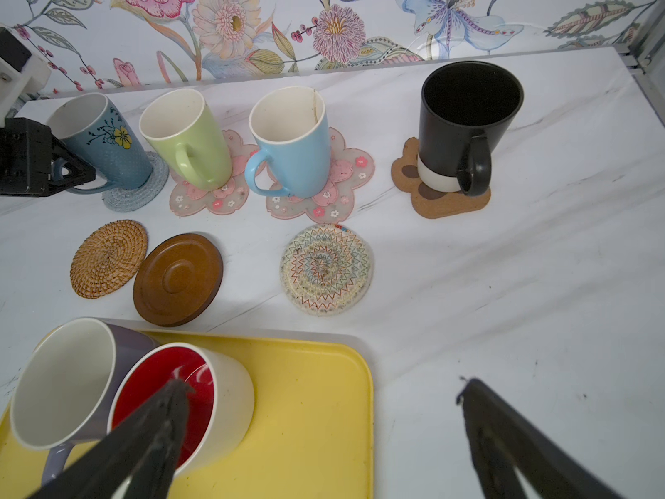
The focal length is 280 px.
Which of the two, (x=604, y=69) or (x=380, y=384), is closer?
(x=380, y=384)

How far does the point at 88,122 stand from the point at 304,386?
1.382ft

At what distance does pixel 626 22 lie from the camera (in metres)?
0.42

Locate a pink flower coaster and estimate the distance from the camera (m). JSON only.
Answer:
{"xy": [230, 190], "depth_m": 0.390}

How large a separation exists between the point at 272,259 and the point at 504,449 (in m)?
0.29

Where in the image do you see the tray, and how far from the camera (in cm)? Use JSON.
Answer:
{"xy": [312, 410], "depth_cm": 26.3}

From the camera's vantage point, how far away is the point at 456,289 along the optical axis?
0.971ft

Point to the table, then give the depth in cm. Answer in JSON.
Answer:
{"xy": [537, 280], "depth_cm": 29.0}

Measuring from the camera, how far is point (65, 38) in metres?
0.50

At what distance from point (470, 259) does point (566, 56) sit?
36.3 cm

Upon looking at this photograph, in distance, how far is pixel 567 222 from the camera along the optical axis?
311 mm

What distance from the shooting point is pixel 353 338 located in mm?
288

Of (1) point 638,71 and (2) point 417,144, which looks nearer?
(2) point 417,144

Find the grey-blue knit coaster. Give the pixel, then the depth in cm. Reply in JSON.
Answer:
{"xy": [144, 190], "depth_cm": 40.5}

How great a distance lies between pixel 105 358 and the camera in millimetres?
272

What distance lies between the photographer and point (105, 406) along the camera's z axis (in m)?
0.21

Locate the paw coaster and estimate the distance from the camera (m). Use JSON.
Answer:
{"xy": [442, 205], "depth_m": 0.333}

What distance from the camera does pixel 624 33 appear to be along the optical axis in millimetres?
434

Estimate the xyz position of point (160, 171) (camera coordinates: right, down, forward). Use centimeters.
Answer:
(-26.6, -11.3, 41.6)

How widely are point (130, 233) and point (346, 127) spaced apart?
1.113ft

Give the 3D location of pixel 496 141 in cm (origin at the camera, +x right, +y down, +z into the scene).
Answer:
(15.4, -9.6, 26.5)

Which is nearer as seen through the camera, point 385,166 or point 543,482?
point 543,482
